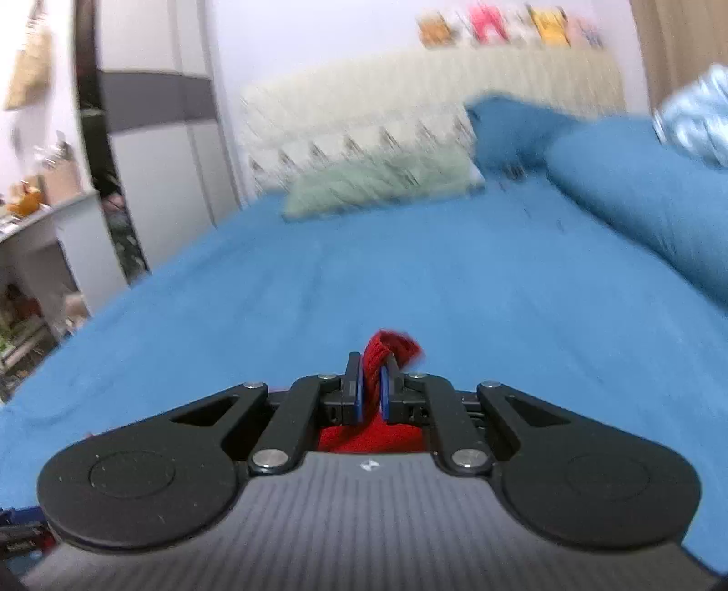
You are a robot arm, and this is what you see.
camera to point (310,201) distance pls
approximately 97.6 cm
How far away does point (84,301) sit from the point where this was shot?
approximately 72.7 cm
Point (188,36) vs point (295,351): is the first one nearer the camera? Answer yes or no.
no
Is the separation between point (466,429) and the camera under 9 cm? Answer yes or no.
yes
Looking at this photo, what's the depth of point (443,340)?
approximately 37.3 cm
